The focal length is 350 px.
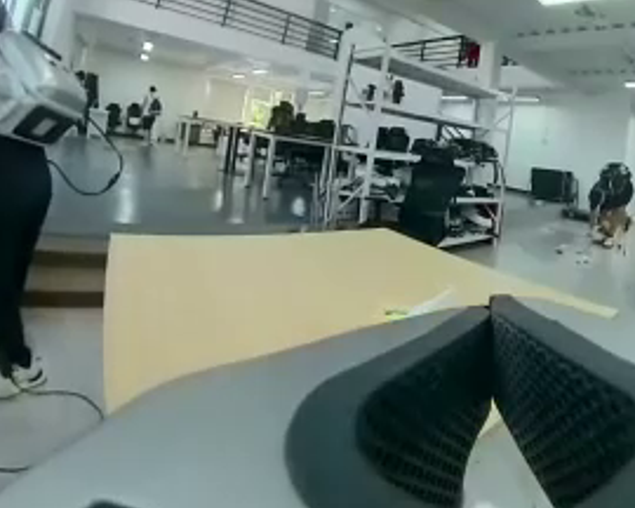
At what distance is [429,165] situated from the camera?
2.734 m

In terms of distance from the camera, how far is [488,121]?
379.0 cm

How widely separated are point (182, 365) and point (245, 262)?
47.0 centimetres

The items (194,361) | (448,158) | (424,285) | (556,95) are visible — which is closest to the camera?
(194,361)

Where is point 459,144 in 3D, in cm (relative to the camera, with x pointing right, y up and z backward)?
(137.2, 106.3, -325.8)

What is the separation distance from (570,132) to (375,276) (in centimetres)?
491.5

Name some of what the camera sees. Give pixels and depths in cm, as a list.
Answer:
- table (234, 283): 92.6 cm

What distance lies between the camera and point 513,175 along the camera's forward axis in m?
5.057

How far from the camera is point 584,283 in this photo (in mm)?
2587

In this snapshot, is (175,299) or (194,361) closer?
(194,361)

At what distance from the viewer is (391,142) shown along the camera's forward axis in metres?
5.562

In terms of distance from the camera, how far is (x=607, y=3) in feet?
6.378

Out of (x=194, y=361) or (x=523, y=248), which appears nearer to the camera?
(x=194, y=361)

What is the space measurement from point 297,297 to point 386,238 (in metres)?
0.624

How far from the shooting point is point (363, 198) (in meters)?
2.817

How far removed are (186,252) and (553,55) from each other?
4936 mm

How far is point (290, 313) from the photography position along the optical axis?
0.810 metres

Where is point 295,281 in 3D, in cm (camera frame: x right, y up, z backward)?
(-5.6, -6.8, -97.8)
